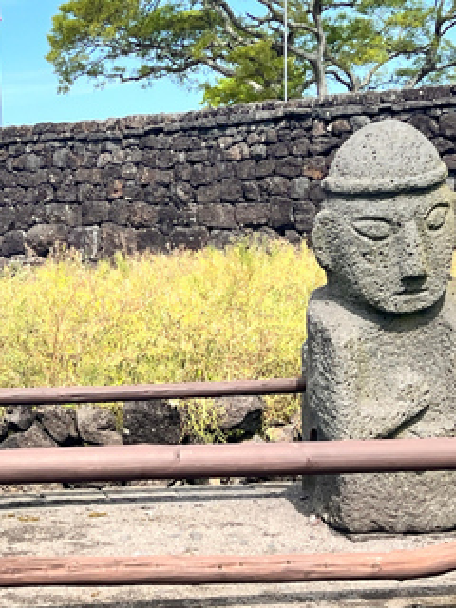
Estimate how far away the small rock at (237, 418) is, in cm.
543.4
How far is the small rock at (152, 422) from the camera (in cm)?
539.1
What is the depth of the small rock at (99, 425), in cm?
542.2
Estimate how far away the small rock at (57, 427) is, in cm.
546.1
